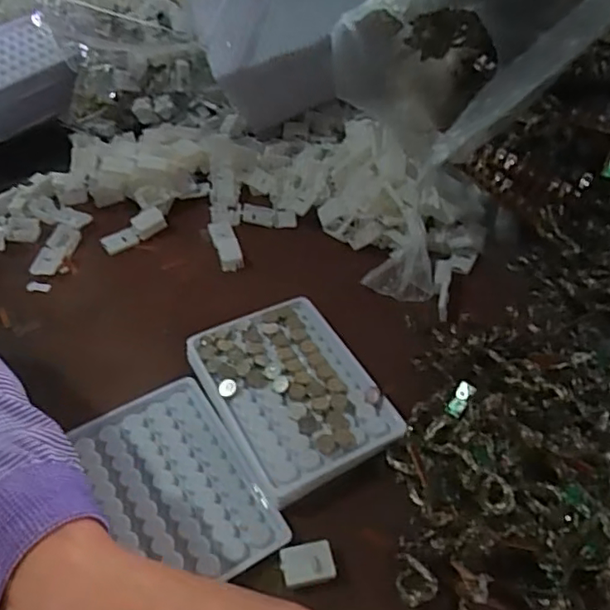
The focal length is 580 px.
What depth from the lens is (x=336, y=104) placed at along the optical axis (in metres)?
0.58

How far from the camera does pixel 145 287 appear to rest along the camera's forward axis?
1.526 feet

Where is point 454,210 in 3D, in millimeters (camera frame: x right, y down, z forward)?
(130, -82, 504)

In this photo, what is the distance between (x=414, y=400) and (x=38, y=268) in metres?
0.31

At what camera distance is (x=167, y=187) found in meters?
0.52

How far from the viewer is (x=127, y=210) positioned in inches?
20.57

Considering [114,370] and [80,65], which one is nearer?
[114,370]

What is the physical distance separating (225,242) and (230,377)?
15.3 centimetres

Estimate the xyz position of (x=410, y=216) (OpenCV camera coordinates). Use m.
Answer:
(0.090, -0.075, 0.493)

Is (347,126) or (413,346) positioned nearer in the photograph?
(413,346)

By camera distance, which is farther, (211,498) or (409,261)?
(409,261)

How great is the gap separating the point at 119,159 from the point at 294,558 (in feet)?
1.25

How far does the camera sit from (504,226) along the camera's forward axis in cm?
52.4

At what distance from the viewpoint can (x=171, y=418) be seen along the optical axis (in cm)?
37.6

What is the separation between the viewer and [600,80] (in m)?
0.45

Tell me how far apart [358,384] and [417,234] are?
16.4 centimetres

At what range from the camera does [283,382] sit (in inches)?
14.75

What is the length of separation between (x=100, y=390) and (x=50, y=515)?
0.20 meters

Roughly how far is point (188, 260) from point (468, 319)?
0.23m

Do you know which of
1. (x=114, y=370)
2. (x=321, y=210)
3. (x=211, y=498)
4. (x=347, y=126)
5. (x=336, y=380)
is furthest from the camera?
(x=347, y=126)

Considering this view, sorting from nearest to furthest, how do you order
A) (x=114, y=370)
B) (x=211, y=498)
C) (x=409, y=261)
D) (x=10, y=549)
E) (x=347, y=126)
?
(x=10, y=549)
(x=211, y=498)
(x=114, y=370)
(x=409, y=261)
(x=347, y=126)

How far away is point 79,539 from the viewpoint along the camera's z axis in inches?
8.49

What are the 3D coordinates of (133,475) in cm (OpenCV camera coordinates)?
(-10.2, 10.2, 34.6)
